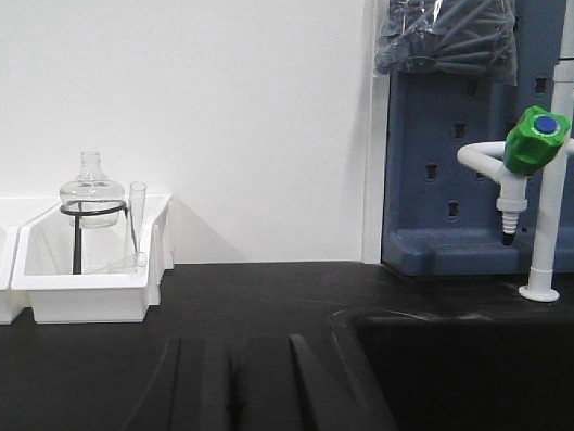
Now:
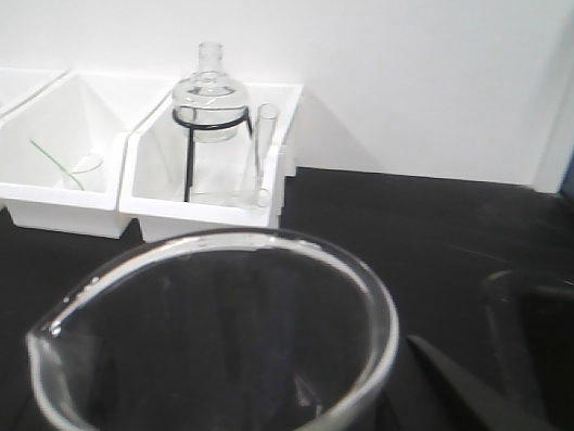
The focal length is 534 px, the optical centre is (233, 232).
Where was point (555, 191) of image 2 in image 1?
[378, 262]
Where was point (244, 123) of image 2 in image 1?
[122, 211]
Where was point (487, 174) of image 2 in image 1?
[327, 254]
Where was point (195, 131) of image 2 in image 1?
[81, 219]
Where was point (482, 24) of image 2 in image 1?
[297, 140]
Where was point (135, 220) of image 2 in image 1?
[27, 309]
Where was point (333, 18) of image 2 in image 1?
[189, 142]
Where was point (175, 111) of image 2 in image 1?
[62, 206]
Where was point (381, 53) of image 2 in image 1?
[229, 165]
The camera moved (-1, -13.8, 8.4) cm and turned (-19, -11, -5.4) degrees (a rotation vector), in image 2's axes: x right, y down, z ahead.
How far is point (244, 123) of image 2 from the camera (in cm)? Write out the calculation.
Same point in image 1: (122, 211)
Lens distortion: small
With the camera's turn undone = (122, 211) rotated by (19, 11, 5.4) degrees = (234, 20)
Disparity in y = 20 - 123 = -103 px
Pixels from centre = 20 - 232 = -212 px
Depth = (focal length × move down - pixels from centre × move ahead) / disparity = (534 × (-13.8) - (-212) × 8.4) / (-103) = (-7369.2 - (-1780.8)) / (-103) = -5588.4 / (-103) = 54.3 cm
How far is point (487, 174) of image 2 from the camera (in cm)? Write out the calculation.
Same point in image 1: (327, 254)
Lens distortion: small
With the camera's turn undone = (327, 254) rotated by (19, 11, 5.4) degrees = (451, 83)
Disparity in y = 83 - 174 = -91 px
Pixels from centre = 83 - 232 = -149 px
Depth = (focal length × move down - pixels from centre × move ahead) / disparity = (534 × (-13.8) - (-149) × 8.4) / (-91) = (-7369.2 - (-1251.6)) / (-91) = -6117.6 / (-91) = 67.2 cm
